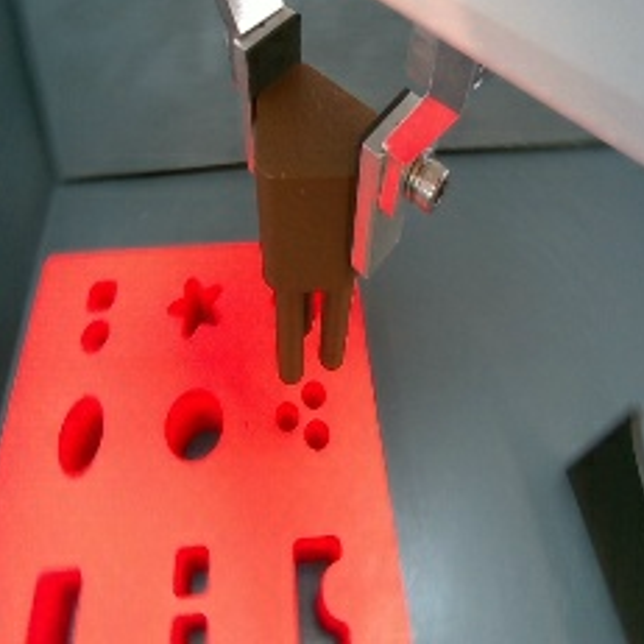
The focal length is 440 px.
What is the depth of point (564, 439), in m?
0.317
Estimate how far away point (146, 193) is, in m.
0.422
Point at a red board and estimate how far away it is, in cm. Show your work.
Position in the image: (154, 450)
Edge pixels: (1, 444), (380, 444)
Size in pixels = 380 - 1 = 379 px
Actual size ~ 22.6 cm
Depth = focal length * actual size / size in pixels = 440 * 22.6 / 379 = 26.2 cm
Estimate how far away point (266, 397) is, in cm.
27.4
